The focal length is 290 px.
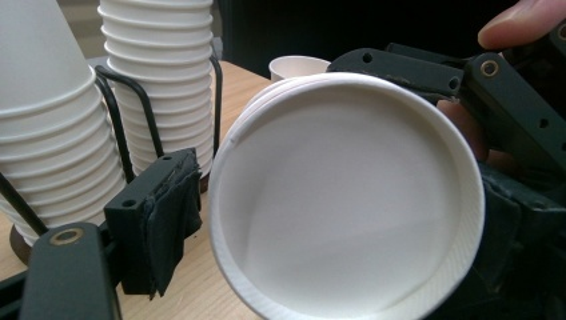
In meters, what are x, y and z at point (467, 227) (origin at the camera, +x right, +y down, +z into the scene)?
(0.049, 0.018, 0.076)

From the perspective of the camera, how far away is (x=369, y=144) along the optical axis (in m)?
0.077

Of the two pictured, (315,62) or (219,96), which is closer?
(219,96)

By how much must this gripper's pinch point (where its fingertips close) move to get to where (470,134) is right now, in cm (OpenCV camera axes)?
(6.5, -1.8, 0.1)

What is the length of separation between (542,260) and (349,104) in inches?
2.32

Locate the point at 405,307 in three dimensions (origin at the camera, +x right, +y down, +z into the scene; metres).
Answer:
(0.034, 0.041, 0.080)

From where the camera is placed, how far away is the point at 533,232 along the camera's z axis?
66 mm

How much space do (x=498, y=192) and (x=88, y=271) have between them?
0.096 m

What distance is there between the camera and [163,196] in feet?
0.240

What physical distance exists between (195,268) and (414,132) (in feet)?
0.733

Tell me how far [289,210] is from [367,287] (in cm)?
3.2

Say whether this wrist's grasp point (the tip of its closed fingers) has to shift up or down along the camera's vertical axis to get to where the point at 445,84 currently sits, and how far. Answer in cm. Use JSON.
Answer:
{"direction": "up", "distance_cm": 2.8}

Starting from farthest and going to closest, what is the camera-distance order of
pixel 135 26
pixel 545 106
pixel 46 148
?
pixel 135 26, pixel 46 148, pixel 545 106

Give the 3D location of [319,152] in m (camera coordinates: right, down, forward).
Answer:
(0.010, -0.002, 0.078)

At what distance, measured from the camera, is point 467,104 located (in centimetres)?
10.3

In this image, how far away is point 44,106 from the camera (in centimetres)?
16.3

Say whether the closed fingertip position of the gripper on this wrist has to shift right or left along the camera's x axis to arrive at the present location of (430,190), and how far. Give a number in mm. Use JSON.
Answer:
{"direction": "right", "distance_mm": 30}

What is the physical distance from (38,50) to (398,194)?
0.194 m

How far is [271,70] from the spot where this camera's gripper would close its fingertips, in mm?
237

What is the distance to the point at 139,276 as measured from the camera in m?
0.072

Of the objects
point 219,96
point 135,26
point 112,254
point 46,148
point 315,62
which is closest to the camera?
point 112,254

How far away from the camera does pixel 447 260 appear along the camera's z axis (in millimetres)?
79

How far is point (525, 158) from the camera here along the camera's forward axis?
0.323 ft

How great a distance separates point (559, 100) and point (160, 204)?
0.434ft

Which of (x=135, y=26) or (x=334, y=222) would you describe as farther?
(x=135, y=26)

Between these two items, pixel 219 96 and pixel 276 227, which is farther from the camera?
pixel 219 96

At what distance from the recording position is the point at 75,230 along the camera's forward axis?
0.212 ft
